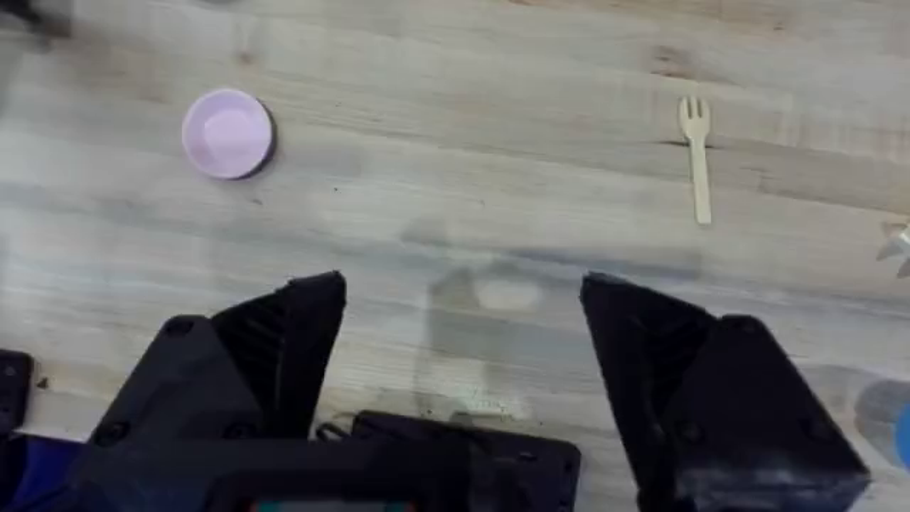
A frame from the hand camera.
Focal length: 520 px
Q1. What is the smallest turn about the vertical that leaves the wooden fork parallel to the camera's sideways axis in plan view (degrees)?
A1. 89°

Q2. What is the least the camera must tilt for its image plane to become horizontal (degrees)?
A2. 2°

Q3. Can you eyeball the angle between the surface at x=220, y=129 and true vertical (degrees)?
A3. 87°

